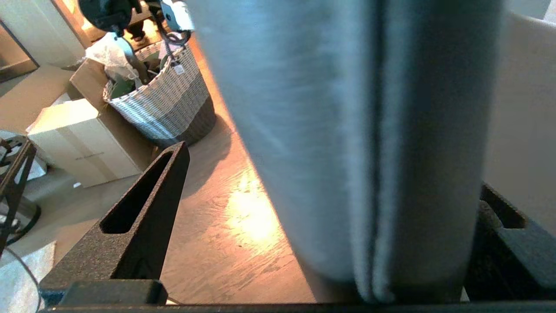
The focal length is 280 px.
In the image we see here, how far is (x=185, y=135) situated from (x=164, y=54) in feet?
1.090

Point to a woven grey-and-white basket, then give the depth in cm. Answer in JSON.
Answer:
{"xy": [163, 101], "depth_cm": 105.7}

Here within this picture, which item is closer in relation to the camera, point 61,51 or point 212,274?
point 212,274

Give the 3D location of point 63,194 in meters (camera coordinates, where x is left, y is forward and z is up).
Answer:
(0.969, 1.231, -0.150)

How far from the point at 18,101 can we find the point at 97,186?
429 mm

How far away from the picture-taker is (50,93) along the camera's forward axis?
116.6 centimetres

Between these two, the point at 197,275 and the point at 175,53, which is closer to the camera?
the point at 197,275

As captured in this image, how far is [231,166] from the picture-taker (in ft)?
3.716

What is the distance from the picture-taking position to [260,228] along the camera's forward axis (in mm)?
906

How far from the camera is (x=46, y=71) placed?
4.053ft

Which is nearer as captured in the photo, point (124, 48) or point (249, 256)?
point (249, 256)

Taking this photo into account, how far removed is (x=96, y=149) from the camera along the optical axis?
108.3 cm

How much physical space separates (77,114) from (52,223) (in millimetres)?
468

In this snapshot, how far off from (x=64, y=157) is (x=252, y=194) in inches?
30.43

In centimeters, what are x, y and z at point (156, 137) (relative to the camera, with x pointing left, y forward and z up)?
(51.3, 115.5, 9.6)

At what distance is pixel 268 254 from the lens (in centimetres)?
83.9

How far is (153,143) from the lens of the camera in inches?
49.69

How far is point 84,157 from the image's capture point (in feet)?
3.608
